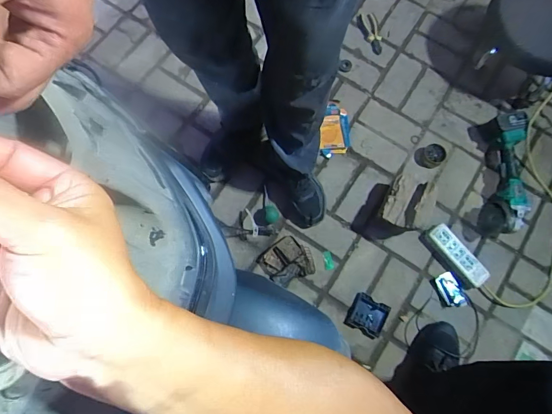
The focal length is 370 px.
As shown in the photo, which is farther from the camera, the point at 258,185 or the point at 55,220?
the point at 258,185

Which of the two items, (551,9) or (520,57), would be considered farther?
(520,57)

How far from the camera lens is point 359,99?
44.54 inches

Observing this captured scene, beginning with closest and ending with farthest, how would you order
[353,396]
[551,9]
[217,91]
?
[353,396]
[217,91]
[551,9]

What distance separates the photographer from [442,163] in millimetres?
1085

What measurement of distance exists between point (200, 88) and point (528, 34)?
2.932ft

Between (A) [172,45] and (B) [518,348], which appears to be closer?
(A) [172,45]

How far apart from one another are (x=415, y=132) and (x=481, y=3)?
1.711ft

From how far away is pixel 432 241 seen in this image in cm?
101.7

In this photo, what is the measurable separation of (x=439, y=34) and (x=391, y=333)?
3.120 ft

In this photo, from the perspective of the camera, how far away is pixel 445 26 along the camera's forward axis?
47.83 inches

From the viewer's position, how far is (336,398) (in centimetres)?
26.4

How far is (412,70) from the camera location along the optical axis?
46.31 inches

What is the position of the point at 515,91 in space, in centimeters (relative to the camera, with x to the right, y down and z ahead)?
(74.3, -35.9, 115.4)

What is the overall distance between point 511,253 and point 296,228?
599 mm

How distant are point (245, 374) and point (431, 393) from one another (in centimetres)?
84.5

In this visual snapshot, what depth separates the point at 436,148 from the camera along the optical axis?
109.5 cm

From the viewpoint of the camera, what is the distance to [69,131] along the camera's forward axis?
0.262 meters

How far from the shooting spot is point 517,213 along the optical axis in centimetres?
101.9

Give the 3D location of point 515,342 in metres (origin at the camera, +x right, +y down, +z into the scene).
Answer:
(0.646, 0.366, 1.001)

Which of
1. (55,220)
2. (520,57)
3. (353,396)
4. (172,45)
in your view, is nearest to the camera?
(55,220)

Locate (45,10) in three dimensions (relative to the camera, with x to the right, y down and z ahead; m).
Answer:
(-0.105, -0.089, 0.169)
